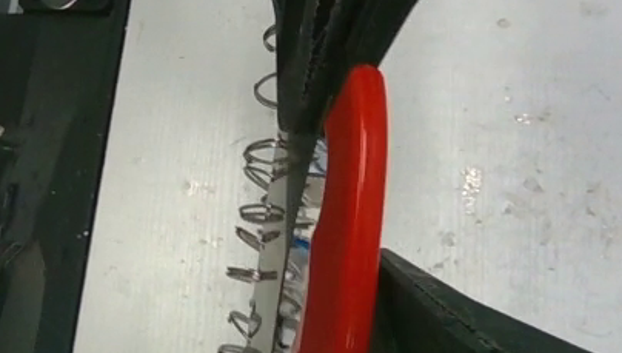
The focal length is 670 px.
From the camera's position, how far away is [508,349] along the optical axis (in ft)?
0.30

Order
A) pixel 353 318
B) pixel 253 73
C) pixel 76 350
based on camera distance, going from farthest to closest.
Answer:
pixel 253 73, pixel 76 350, pixel 353 318

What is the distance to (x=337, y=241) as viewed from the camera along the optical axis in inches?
4.68

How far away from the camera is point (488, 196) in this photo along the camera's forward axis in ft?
1.31

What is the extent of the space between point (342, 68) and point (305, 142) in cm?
1.9

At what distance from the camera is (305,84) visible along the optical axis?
0.14m

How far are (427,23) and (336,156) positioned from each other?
0.32m

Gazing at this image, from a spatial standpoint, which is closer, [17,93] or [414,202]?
[414,202]

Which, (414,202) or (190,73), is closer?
(414,202)

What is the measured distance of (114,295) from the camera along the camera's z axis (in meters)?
0.40

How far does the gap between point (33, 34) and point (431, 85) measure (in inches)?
10.64

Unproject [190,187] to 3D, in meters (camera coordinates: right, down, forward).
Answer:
(-0.076, 0.007, 0.414)

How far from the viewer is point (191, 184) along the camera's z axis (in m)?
0.41

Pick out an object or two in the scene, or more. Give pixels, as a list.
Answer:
- keyring (339, 305)

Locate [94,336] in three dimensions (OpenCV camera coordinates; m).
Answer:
(-0.133, 0.099, 0.396)

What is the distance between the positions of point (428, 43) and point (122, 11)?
0.20 m

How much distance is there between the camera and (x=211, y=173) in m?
0.41

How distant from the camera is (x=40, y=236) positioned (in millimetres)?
413
